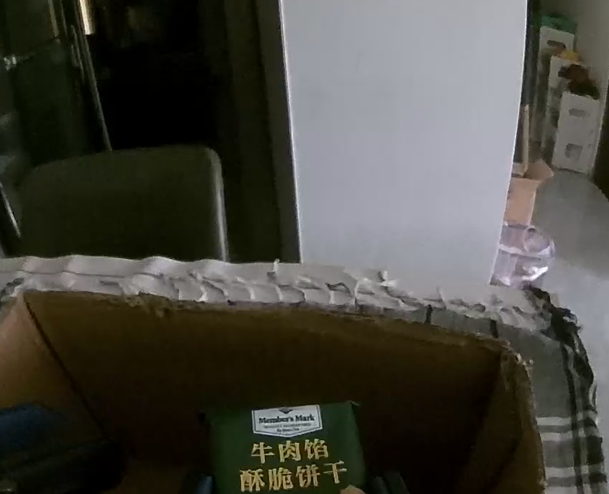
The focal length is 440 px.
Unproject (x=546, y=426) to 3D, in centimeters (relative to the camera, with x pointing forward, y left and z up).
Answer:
(27.5, -18.2, -12.2)

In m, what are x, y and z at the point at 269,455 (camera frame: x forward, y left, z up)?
(0.107, 0.009, -0.054)

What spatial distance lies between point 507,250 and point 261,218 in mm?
827

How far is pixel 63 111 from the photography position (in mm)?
1408

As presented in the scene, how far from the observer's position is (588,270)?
1.743m

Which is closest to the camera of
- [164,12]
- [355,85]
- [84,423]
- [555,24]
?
[84,423]

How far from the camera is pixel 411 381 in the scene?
6.39 inches

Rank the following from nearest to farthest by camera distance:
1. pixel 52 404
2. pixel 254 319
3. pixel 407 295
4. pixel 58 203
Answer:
pixel 254 319
pixel 52 404
pixel 407 295
pixel 58 203

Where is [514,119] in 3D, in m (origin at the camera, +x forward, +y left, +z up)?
(1.037, -0.532, 0.361)

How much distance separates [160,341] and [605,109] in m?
3.357

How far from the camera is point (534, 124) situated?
3.040 meters

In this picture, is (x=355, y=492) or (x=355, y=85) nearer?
(x=355, y=492)

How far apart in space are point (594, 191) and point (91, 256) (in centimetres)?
305.0

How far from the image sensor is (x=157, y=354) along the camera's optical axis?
191mm

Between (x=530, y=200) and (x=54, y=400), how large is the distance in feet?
5.496

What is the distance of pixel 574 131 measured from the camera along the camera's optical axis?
2.685 m

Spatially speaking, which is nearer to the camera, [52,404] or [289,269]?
[52,404]

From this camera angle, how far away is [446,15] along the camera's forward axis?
944 mm

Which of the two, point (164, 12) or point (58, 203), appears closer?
point (58, 203)

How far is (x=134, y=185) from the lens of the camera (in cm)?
56.2

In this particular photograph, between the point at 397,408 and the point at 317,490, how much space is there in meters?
0.081

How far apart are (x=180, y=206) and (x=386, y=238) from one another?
2.819 ft

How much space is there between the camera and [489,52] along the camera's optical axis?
965 mm
